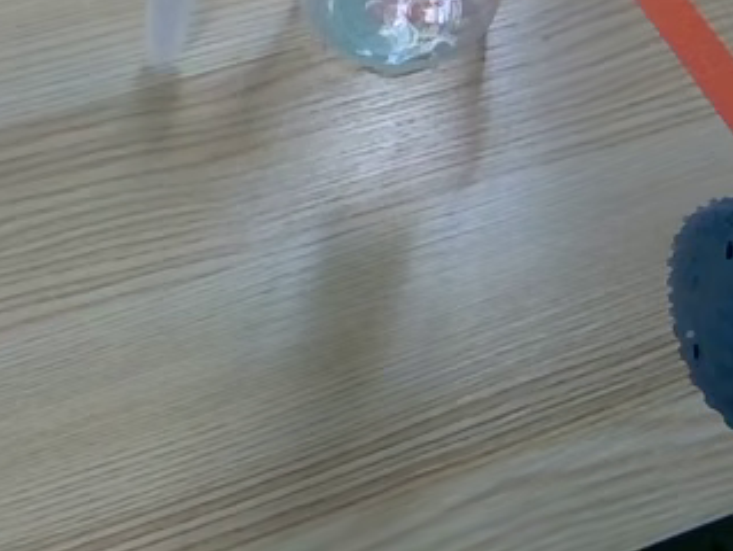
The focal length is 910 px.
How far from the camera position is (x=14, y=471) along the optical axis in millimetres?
263

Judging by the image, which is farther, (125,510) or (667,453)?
(667,453)

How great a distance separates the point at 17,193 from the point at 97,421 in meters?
0.088

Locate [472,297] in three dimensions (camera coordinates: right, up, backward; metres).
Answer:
(0.033, -0.007, -0.300)

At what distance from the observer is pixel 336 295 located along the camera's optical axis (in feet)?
0.972

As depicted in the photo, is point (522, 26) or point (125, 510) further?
point (522, 26)

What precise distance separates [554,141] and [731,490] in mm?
125

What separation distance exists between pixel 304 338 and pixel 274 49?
0.383 ft

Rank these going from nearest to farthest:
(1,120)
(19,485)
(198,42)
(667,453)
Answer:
(19,485), (667,453), (1,120), (198,42)

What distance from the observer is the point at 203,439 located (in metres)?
0.272

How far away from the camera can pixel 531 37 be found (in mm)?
348

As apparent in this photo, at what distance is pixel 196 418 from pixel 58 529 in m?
0.051

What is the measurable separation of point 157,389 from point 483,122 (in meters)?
0.149

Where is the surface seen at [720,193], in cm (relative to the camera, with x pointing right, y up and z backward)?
(11.9, 2.9, -32.4)

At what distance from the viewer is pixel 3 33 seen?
330mm

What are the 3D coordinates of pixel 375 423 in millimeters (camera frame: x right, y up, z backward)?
(2, -44, -280)

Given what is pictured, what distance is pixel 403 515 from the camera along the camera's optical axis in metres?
0.269

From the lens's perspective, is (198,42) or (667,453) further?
(198,42)

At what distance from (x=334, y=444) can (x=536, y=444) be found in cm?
6.0

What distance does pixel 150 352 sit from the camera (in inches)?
11.11

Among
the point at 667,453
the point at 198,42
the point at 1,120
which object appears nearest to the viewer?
the point at 667,453

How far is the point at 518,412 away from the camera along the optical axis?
0.286 m

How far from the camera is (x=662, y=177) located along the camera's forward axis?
0.325 meters
